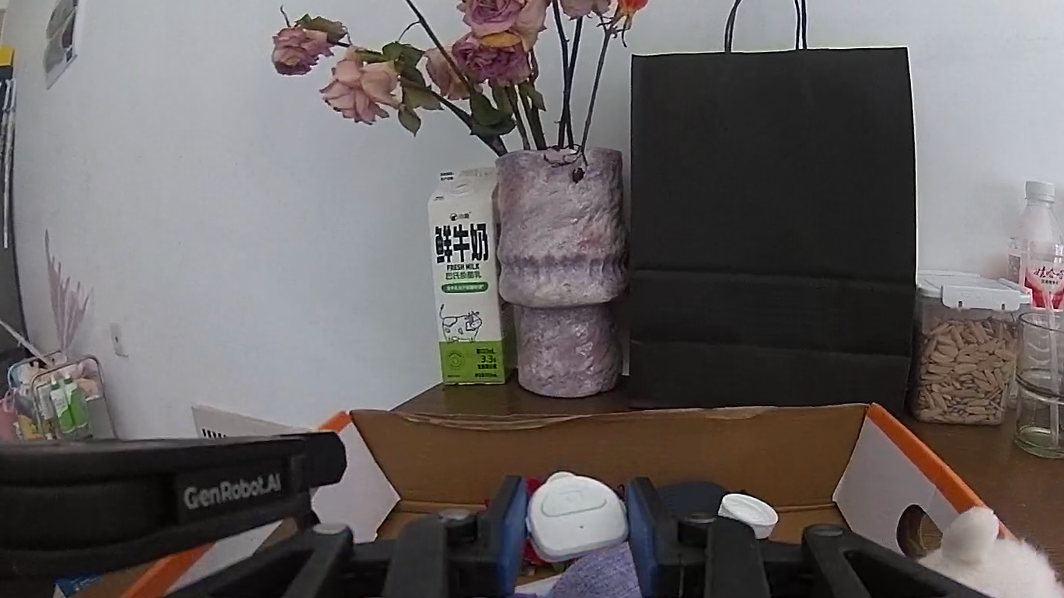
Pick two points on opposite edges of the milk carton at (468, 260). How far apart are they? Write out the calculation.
True size ≈ 23.0 cm
Edge pixels: (460, 173), (480, 383)
Apparent size = √((480 − 460)² + (383 − 173)²) = 211 px
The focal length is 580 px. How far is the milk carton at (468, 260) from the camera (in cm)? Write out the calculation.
Depth = focal length × true size ÷ apparent size = 580 × 23.0 ÷ 211 = 63.2 cm
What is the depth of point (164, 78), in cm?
86.2
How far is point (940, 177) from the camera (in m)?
0.478
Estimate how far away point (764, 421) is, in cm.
32.3
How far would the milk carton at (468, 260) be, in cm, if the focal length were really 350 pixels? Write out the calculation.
Depth = focal length × true size ÷ apparent size = 350 × 23.0 ÷ 211 = 38.2 cm
